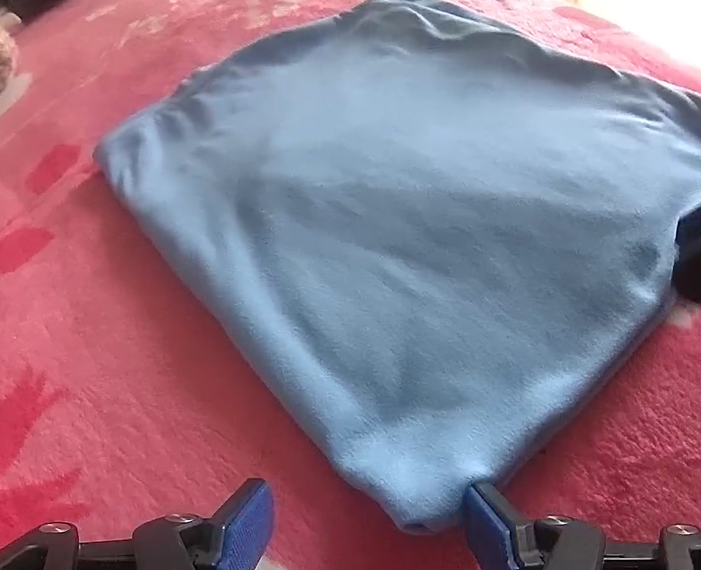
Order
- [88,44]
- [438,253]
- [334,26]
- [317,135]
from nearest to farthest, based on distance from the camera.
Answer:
[438,253] → [317,135] → [334,26] → [88,44]

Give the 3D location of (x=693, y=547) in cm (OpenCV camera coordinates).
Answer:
(5.8, 4.2, 7.5)

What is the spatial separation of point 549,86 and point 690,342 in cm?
14.4

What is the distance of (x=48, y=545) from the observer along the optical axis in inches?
3.12

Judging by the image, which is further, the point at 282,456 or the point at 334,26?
the point at 334,26

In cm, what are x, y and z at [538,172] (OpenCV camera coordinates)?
(7.2, -4.5, 21.0)

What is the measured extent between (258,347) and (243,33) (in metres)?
0.29

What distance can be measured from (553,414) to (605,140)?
12.7 centimetres

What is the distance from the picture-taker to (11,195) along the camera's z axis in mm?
315

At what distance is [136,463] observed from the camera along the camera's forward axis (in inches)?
6.99

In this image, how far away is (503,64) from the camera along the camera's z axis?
0.27 meters

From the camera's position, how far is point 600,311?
170 millimetres

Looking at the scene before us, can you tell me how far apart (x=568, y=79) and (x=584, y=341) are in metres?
0.15

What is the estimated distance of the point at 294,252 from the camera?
212 millimetres

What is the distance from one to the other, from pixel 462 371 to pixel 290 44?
0.788ft

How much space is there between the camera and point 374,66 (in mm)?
290

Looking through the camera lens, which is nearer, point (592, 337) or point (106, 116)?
point (592, 337)

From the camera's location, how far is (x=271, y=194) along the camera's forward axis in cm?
23.4

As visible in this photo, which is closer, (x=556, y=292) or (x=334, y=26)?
(x=556, y=292)

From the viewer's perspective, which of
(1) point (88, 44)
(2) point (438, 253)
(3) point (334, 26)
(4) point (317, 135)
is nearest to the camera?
(2) point (438, 253)

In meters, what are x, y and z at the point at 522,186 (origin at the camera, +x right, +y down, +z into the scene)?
(0.064, -0.038, 0.207)

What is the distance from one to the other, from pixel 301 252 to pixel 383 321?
0.04m

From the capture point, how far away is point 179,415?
18.8cm
